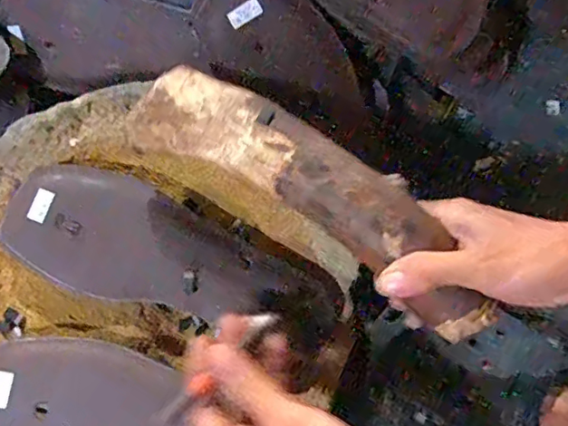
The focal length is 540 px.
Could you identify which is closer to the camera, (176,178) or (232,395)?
(232,395)

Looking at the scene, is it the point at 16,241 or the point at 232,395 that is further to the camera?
the point at 16,241

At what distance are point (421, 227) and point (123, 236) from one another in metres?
0.218

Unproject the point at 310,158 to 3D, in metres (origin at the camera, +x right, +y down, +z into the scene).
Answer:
(0.016, -0.035, 0.350)

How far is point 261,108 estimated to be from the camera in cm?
36.2

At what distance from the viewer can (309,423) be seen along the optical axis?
1.073 ft

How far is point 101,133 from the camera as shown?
16.96 inches

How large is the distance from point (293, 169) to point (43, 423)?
256 millimetres

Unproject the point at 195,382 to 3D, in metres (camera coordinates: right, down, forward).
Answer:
(-0.055, 0.104, 0.333)

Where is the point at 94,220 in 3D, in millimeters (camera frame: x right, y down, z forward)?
(-145, 6, 407)

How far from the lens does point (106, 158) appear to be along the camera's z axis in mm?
431

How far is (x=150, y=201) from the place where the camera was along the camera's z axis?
41.8 centimetres

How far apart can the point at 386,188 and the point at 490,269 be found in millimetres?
76

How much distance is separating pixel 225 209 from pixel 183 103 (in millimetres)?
110

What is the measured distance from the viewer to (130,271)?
409 mm

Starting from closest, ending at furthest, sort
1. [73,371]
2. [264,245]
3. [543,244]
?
[543,244]
[73,371]
[264,245]

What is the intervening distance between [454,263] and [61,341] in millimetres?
279

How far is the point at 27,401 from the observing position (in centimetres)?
38.3

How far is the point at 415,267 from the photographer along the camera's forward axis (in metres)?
0.335

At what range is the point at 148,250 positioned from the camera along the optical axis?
1.358 feet

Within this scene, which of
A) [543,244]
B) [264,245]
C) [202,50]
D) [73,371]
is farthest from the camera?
[202,50]

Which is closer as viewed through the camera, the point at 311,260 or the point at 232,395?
the point at 232,395

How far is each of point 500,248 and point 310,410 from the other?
148mm
